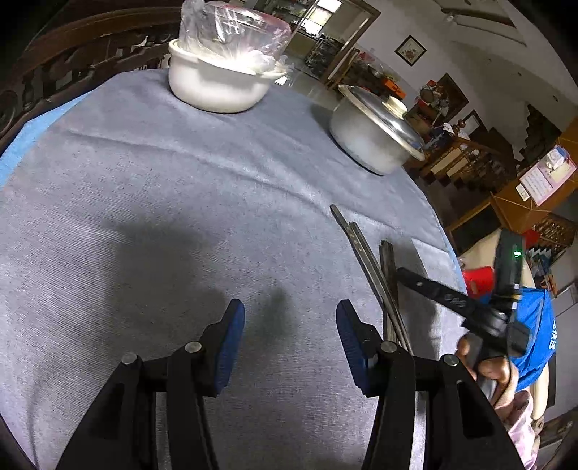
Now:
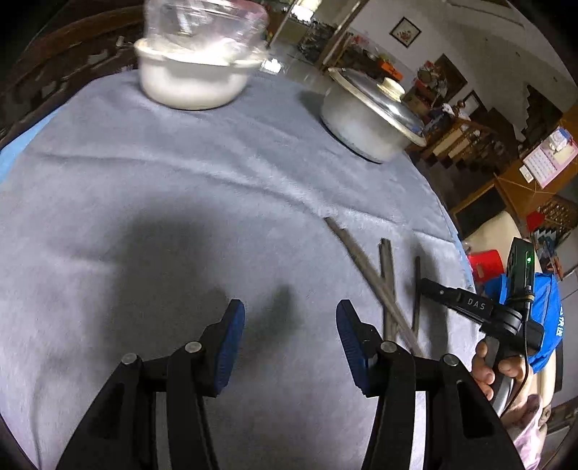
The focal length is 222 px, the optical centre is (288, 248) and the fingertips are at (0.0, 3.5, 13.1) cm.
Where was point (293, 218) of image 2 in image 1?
[305, 215]
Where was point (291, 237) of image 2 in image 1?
[303, 232]
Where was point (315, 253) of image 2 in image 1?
[322, 250]
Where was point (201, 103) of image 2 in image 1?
[226, 107]
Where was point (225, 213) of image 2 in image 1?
[247, 206]
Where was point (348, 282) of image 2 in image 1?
[349, 281]
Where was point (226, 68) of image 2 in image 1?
[253, 77]
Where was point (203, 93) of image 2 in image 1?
[229, 98]
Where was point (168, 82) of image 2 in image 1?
[199, 84]
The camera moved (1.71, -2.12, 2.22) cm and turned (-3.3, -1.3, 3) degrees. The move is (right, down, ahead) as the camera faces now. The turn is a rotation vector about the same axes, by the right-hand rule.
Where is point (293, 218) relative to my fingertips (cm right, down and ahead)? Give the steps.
Same point in image 1: (305, 215)
Lens distortion: small
Corrected for the turn = (305, 215) rotated by (3.3, 1.3, -3) degrees = (308, 201)
Disparity in y = 201 - 218 = -17 px
Pixels from centre = 201 - 248 = -47 px
Depth = (focal length · move down - pixels from centre · move ahead) / disparity = (222 · (-2.12) - (-47) · 2.22) / (-17) = (-470.64 - (-104.34)) / (-17) = -366.3 / (-17) = 21.5 cm
Right of the camera = (x - centre x) · depth / focal length = (293 - 288) · 21.5 / 222 = 0.5 cm
Down from the camera = (y - centre y) · depth / focal length = (218 - 248) · 21.5 / 222 = -2.9 cm
From the fingertips = (right, down, depth) - fingertips = (0.5, -2.9, 21.5) - (0.0, 3.5, 13.1) = (0.5, -6.4, 8.4) cm
Would closing now pinch that exact spot? no
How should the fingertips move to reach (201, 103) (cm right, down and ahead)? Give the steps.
Same point in image 1: (226, 107)
Lens distortion: too large to triangulate
Depth ≈ 21.7 cm
Right of the camera ≈ -10.7 cm
Down from the camera ≈ -17.9 cm
From the fingertips = (right, down, depth) - fingertips = (-10.7, -17.9, 21.7) - (0.0, 3.5, 13.1) = (-10.7, -21.4, 8.6) cm
Would closing now pinch that exact spot? no
